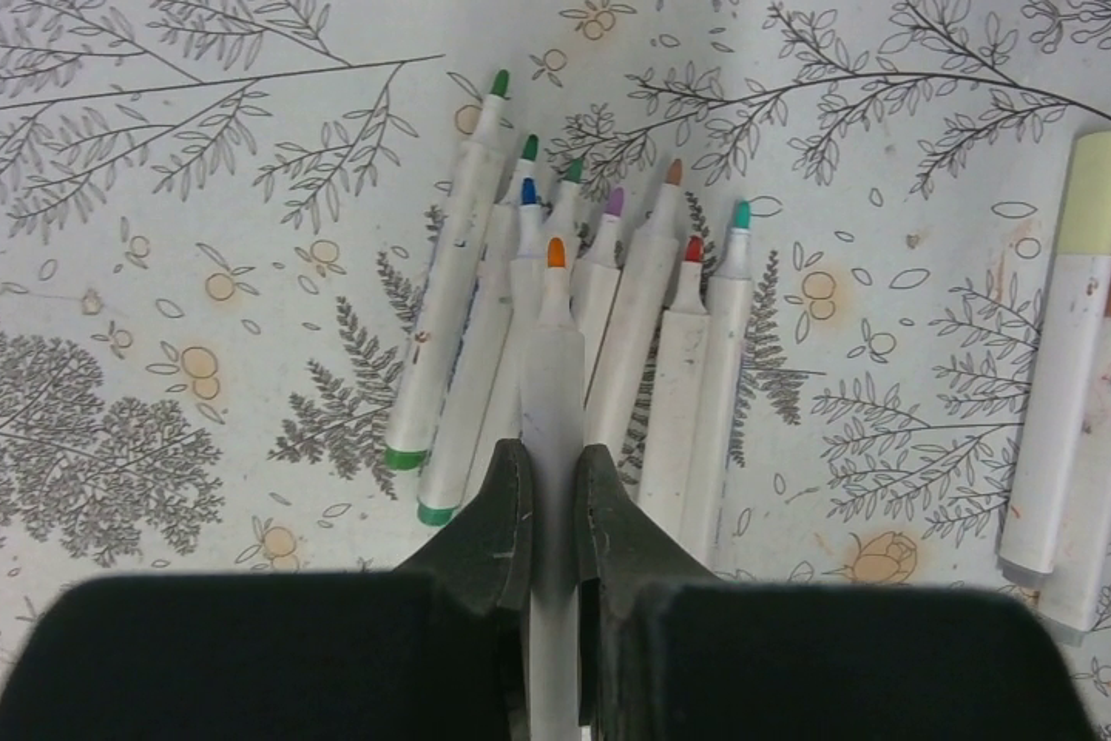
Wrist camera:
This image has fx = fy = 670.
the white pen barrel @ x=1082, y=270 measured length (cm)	9
